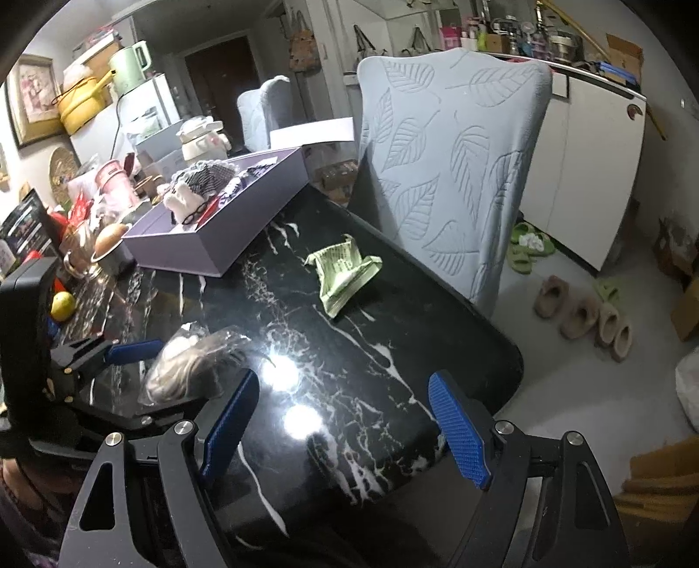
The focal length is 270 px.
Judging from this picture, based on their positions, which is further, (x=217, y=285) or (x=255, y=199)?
(x=255, y=199)

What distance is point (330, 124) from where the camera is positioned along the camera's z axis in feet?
1.671

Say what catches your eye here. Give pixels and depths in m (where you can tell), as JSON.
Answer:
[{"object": "lemon", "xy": [64, 305]}, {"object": "grey leaf-patterned chair", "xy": [455, 157], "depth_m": 0.384}]

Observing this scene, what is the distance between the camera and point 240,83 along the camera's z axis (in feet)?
8.636

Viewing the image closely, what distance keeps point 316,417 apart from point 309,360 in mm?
41

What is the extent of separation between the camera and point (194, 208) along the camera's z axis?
33.3cm

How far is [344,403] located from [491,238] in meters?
0.360

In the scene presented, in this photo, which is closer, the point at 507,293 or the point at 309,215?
the point at 309,215

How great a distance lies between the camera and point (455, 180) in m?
0.397

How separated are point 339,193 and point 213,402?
6.141 feet

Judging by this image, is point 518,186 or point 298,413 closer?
point 298,413

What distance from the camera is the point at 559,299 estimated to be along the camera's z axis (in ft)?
2.992

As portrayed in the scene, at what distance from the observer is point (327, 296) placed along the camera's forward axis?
195mm

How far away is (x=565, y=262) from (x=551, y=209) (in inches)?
11.49

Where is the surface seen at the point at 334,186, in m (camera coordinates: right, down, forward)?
(-0.069, -0.771, 1.743)

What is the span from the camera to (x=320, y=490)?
0.389ft

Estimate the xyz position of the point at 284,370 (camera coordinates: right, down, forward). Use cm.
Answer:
(-4.1, 4.9, 17.6)

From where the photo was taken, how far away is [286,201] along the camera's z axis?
0.344 meters
